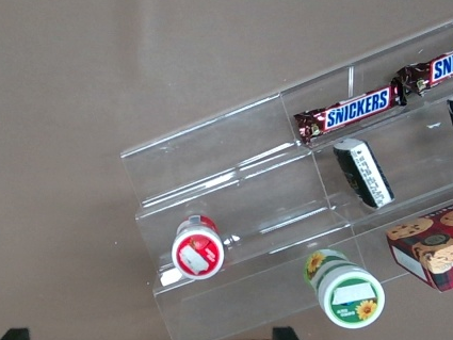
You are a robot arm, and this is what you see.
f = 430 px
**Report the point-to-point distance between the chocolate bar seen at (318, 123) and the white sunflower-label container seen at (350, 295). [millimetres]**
Around 212 mm.

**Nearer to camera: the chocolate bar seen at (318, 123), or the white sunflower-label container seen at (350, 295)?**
The white sunflower-label container.

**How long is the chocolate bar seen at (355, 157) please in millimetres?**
Around 78 mm.

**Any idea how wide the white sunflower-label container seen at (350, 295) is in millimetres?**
Around 48 mm.

